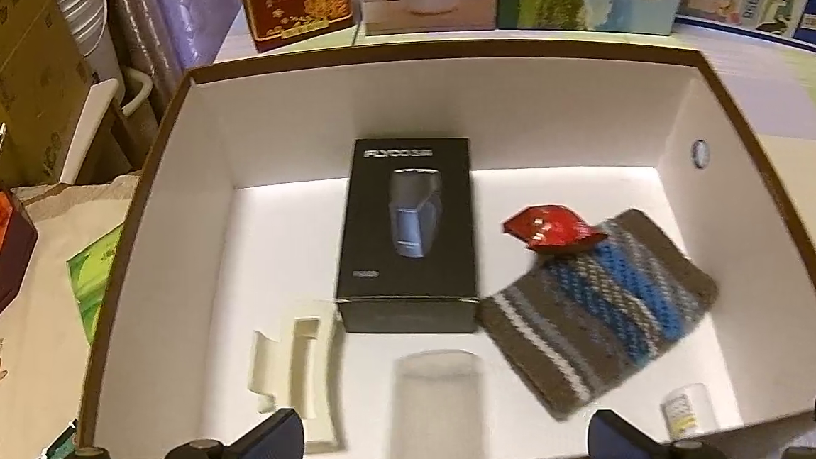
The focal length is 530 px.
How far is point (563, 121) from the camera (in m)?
0.349
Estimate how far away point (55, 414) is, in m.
0.545
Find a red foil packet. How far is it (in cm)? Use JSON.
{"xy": [552, 230], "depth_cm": 30.9}
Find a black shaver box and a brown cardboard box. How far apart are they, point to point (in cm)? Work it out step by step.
Black shaver box: at (406, 269), depth: about 29.3 cm
Brown cardboard box: at (35, 83), depth: about 75.5 cm
Difference across the image: about 88.9 cm
Depth difference = 75.5 - 29.3 = 46.2 cm
Straight-line distance = sqrt(difference across the image^2 + depth difference^2) = sqrt(88.9^2 + 46.2^2) = 100.2 cm
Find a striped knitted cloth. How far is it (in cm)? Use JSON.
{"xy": [580, 323], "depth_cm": 30.3}
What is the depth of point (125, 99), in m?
1.277
